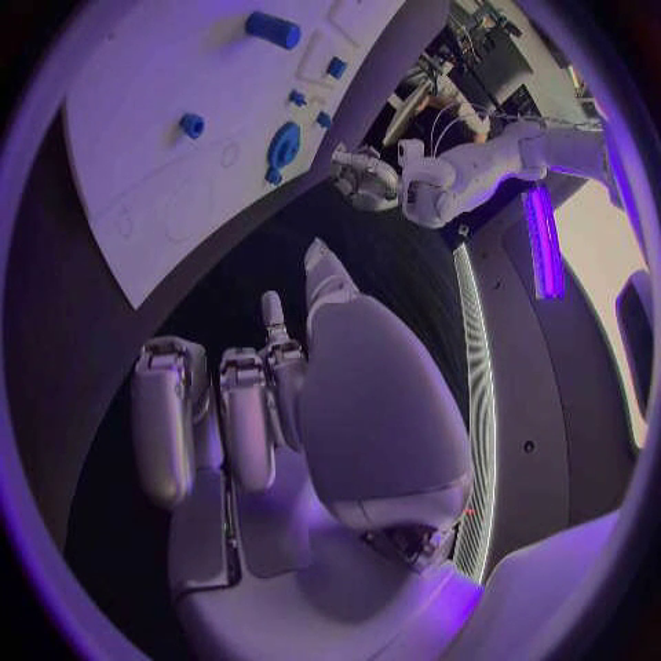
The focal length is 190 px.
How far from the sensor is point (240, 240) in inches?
12.60

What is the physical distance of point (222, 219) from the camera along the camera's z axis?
21.1cm

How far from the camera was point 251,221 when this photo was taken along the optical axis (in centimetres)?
31.3

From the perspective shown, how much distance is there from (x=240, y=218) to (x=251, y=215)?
3.4cm

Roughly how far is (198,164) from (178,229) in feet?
0.19

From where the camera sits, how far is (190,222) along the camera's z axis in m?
0.16

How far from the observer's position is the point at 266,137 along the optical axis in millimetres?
175

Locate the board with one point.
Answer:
(137, 97)

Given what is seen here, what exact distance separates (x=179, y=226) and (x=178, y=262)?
0.135 feet

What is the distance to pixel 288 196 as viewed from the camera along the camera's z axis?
386 mm

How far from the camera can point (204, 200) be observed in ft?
0.51

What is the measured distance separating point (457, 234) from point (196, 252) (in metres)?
3.23

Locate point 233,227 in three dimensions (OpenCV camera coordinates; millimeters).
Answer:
(-156, -139, 272)

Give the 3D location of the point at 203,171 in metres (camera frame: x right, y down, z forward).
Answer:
(-0.117, -0.122, 0.129)

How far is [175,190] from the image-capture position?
11.3 centimetres
